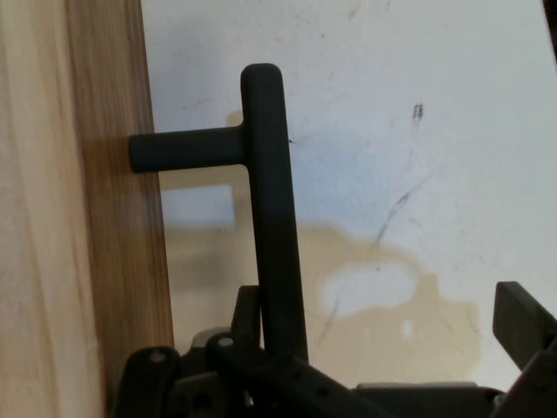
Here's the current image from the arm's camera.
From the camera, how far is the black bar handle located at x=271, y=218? 7.2 inches
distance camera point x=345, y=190 10.0 inches
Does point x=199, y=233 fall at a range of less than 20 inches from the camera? Yes
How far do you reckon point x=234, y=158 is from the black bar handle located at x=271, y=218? 1.1 inches
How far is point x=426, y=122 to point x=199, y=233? 4.8 inches
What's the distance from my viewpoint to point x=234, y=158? 7.5 inches
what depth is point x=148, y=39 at 9.9 inches
